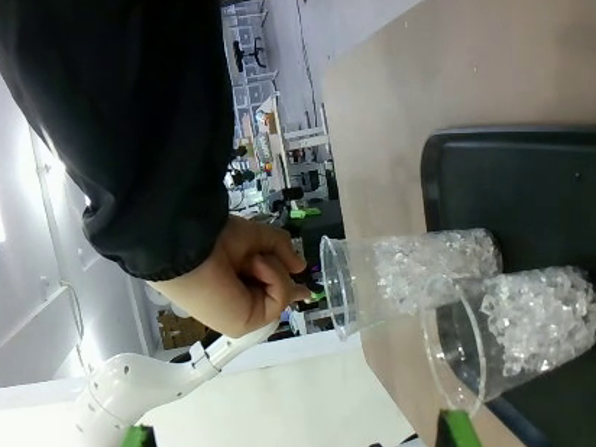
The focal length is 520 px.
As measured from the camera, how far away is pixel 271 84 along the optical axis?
21.061 ft

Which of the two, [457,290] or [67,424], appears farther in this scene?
[67,424]

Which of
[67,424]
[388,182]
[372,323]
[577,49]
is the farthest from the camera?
[67,424]

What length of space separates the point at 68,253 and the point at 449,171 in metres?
4.126

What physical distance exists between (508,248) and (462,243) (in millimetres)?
41

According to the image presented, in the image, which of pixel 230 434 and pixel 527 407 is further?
pixel 230 434

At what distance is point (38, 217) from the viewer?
11.680ft

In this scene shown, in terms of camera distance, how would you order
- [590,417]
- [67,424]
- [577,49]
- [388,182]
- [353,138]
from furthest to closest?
[67,424] → [353,138] → [388,182] → [590,417] → [577,49]

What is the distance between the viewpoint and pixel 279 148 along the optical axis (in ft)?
8.613

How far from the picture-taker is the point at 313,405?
190.7cm

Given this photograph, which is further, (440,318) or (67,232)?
(67,232)

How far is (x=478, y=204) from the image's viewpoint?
1.521 ft

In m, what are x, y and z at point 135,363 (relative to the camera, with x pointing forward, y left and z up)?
(0.758, 0.253, -0.217)

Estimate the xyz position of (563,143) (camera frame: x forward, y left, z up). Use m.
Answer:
(0.320, -0.181, 0.057)

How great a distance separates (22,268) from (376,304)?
3.373m

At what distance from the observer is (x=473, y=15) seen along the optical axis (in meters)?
0.399

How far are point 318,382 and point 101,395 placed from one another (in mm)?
1258

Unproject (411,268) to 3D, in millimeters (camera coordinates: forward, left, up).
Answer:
(415, -93, -36)

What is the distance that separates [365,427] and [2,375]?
6.913 ft

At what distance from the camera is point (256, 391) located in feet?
6.105

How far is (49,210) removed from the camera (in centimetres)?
376.9

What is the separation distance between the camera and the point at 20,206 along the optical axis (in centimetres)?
329.4

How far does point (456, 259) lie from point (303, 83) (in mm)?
4629
